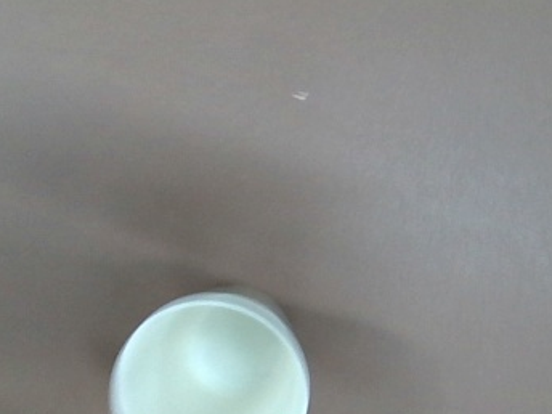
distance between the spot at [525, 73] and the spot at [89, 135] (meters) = 0.213
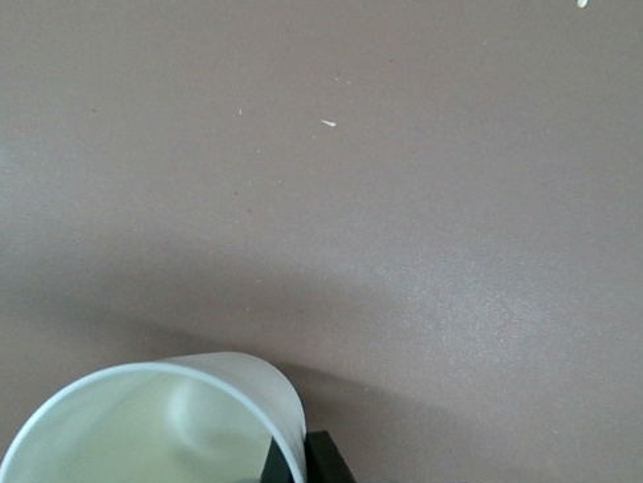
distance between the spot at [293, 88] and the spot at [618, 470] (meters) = 0.212
